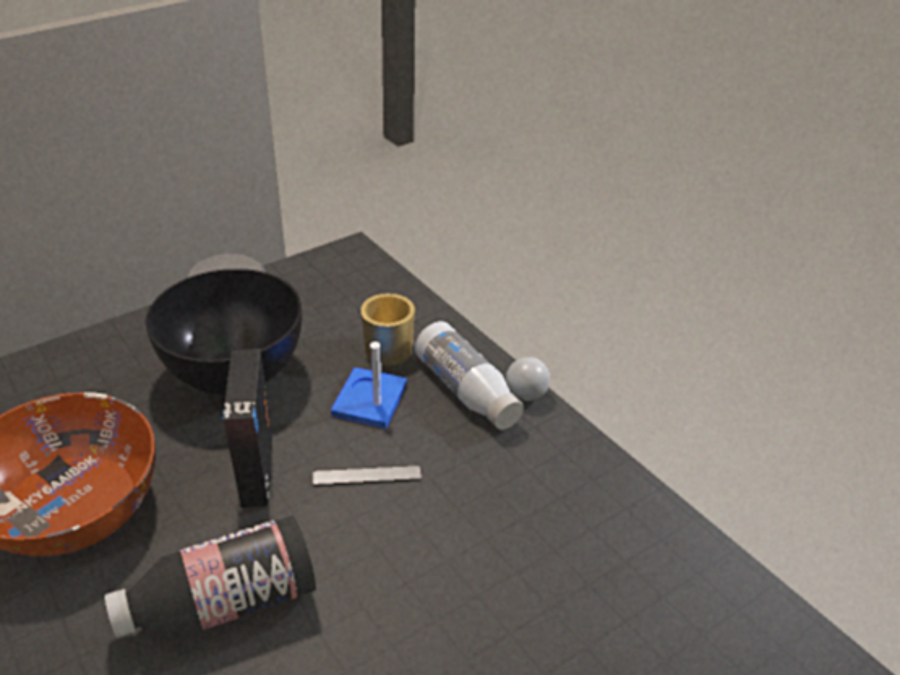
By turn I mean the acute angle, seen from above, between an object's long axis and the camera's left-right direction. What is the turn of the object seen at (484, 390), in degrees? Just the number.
56
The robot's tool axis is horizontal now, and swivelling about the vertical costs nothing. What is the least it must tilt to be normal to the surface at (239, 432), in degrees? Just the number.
0
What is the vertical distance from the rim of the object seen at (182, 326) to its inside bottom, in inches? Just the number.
3
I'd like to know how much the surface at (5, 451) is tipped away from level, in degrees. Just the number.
61
